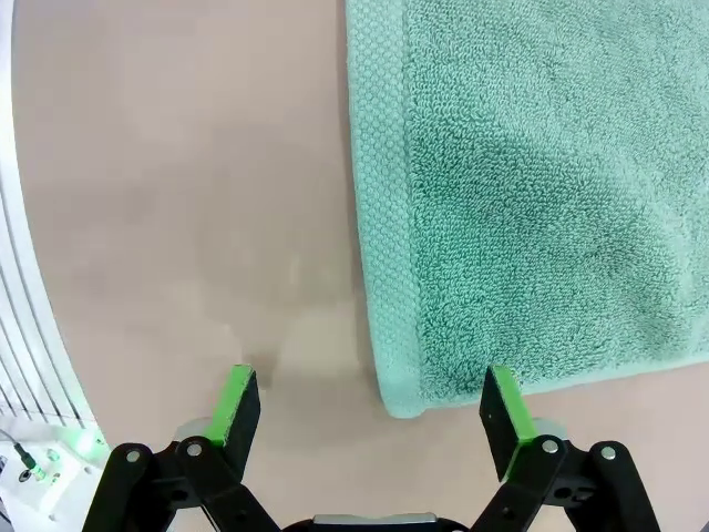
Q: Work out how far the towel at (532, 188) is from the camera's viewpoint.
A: ~12.5 centimetres.
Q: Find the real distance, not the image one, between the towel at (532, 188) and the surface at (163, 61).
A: ~12.8 centimetres.
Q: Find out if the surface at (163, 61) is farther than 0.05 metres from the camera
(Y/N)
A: Y.
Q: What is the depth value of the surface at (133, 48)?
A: ~10.1 centimetres.
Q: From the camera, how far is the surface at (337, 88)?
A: ~11.2 centimetres.
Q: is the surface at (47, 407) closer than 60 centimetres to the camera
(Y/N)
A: Y.
